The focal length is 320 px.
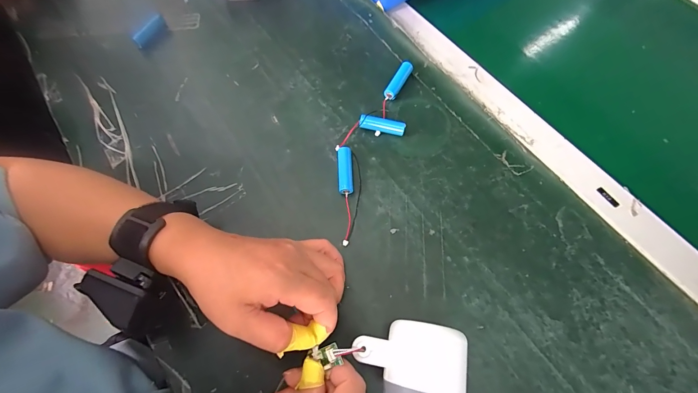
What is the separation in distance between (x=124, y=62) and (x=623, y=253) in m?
0.593

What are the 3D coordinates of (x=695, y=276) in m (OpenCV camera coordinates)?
(0.313, 0.072, 0.288)

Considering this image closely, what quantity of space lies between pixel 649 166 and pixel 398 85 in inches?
11.00

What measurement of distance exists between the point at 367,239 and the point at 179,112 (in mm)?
267

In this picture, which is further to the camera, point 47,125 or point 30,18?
point 47,125

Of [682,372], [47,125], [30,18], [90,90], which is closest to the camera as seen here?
[682,372]

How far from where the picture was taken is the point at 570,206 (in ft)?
1.046

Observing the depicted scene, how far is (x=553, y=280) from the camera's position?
11.53 inches

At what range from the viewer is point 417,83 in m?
0.380

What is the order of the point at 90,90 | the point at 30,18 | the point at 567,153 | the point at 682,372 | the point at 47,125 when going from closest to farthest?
the point at 682,372, the point at 567,153, the point at 90,90, the point at 30,18, the point at 47,125

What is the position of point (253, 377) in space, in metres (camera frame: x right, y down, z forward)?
(-0.081, 0.152, 0.269)

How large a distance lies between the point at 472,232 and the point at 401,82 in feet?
0.616

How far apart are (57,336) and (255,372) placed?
0.482 ft

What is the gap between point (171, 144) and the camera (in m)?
0.355

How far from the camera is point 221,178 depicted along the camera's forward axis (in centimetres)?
33.8

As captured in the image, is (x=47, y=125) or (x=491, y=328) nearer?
(x=491, y=328)

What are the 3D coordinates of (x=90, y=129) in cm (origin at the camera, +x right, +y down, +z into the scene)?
(-29.6, -7.6, 36.4)

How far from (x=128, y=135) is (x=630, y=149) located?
55.2 cm

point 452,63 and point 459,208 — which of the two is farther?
point 452,63

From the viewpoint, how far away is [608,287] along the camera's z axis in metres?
0.289

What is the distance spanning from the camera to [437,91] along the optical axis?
0.375 m

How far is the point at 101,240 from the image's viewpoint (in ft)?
0.861

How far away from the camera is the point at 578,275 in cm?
29.3
